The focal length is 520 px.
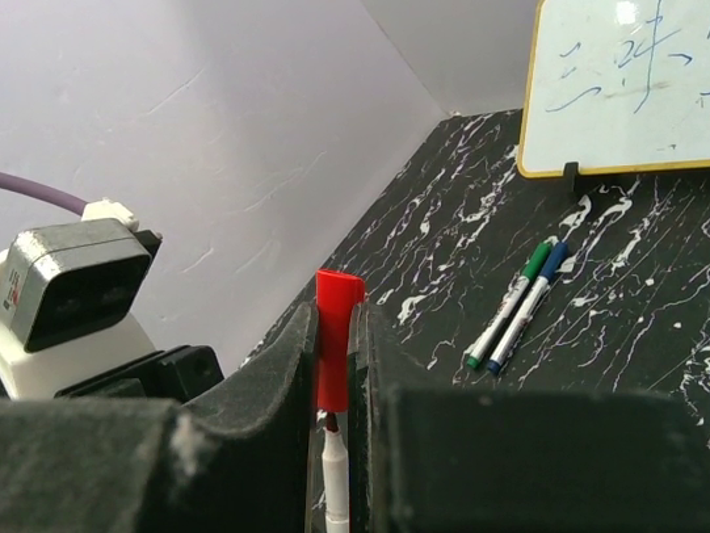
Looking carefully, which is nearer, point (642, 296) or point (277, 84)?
point (642, 296)

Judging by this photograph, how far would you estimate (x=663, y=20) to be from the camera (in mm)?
443

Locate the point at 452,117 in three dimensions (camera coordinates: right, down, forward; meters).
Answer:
(0.170, -0.262, 0.896)

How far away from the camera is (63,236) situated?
17.9cm

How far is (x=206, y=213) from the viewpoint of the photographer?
2.474 ft

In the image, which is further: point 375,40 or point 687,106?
point 375,40

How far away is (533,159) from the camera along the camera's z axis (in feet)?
1.79

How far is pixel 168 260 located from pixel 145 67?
0.26m

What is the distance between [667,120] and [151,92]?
2.021 ft

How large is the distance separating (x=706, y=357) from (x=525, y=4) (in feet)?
1.56

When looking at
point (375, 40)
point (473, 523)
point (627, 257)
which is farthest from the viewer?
point (375, 40)

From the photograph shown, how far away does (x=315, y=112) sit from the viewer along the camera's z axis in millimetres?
806

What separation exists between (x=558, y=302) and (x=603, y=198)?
0.12m

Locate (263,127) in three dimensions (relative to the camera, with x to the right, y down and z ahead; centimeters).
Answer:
(-13.8, -20.8, 77.2)

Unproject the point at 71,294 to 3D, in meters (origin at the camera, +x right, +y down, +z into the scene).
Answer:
(-0.097, 0.010, 0.179)

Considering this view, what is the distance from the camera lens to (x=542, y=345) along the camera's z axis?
0.43m

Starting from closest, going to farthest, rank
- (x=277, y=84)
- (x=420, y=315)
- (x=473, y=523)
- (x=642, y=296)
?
(x=473, y=523) < (x=642, y=296) < (x=420, y=315) < (x=277, y=84)

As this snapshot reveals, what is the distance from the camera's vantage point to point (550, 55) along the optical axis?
0.54 m

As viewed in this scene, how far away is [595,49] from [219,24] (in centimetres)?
50.2

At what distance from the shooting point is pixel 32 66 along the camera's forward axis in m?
0.63

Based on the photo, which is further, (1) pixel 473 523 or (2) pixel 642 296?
(2) pixel 642 296

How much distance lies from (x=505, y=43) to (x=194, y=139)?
45.1 centimetres

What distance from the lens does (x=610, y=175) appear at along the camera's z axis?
509 mm
